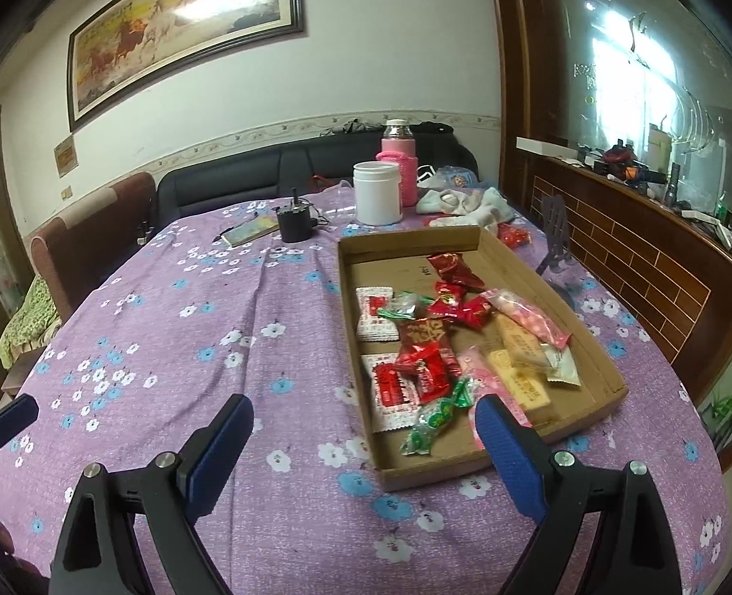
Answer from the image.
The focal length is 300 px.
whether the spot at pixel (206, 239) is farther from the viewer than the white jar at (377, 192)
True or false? true
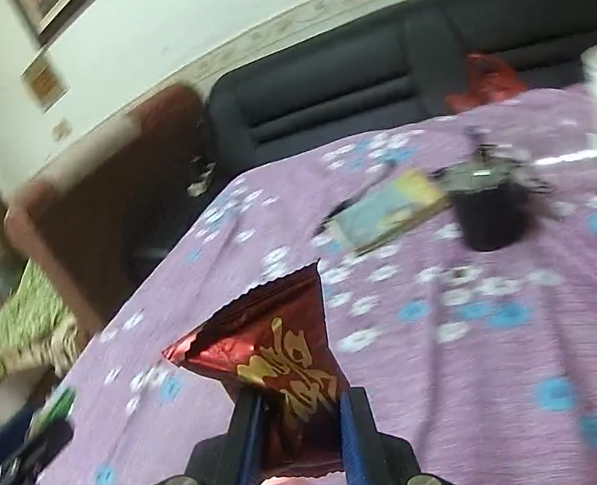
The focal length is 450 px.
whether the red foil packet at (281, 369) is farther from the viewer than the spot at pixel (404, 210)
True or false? false
